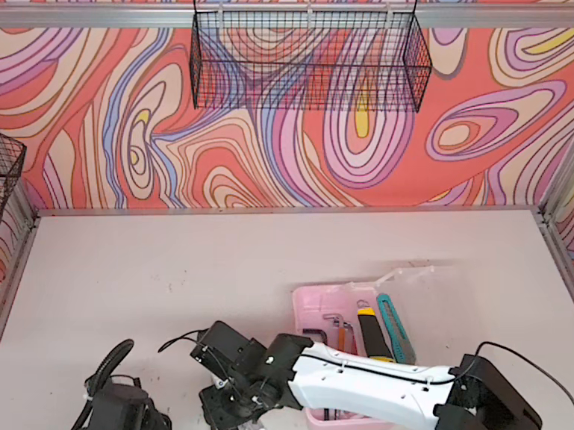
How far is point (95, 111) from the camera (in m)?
1.092
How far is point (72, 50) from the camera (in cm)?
98.8
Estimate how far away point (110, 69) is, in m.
1.023
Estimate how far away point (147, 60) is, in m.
1.012
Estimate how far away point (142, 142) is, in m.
1.146
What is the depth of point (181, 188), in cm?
123.6
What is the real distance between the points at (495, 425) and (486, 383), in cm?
5.3
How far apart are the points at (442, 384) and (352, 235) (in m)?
0.765
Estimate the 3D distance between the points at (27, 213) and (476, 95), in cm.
99.7
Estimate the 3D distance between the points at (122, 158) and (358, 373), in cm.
80.1
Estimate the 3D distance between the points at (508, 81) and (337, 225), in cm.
45.5
